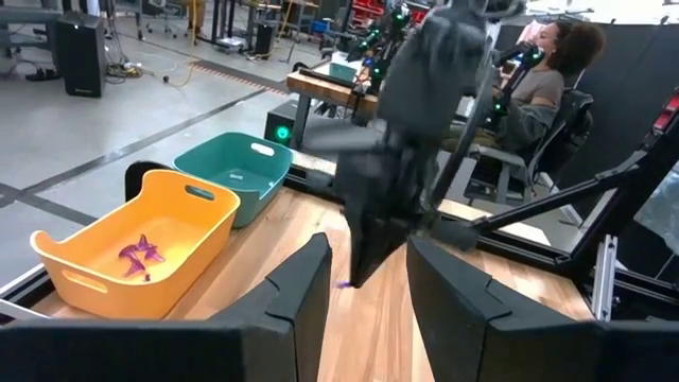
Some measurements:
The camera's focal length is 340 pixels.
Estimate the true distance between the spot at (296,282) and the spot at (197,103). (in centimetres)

About 367.9 cm.

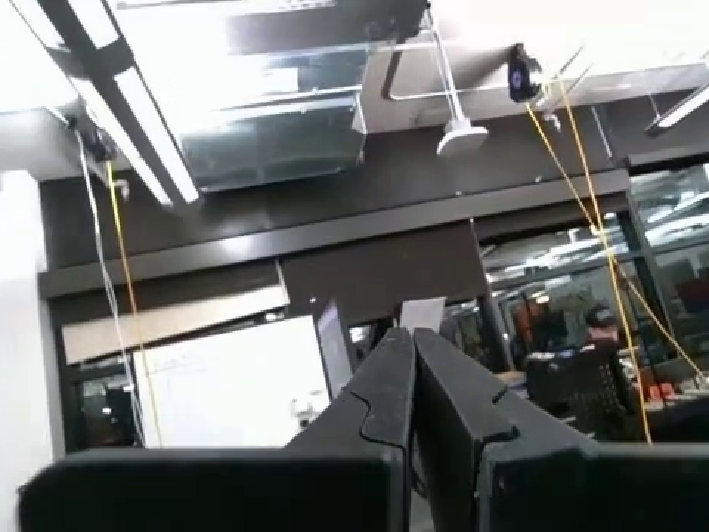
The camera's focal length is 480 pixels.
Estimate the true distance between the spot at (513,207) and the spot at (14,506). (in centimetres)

About 390.0 cm.

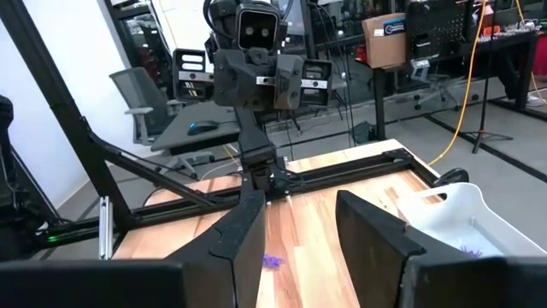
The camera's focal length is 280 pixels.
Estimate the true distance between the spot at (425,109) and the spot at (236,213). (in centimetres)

About 360.1 cm.

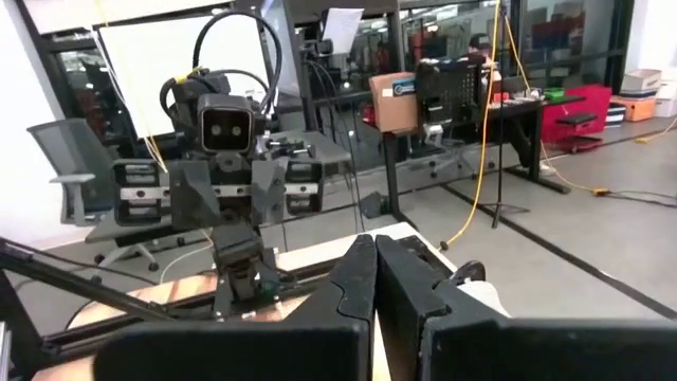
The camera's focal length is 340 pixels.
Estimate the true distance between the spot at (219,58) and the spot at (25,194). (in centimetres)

About 186.3 cm.

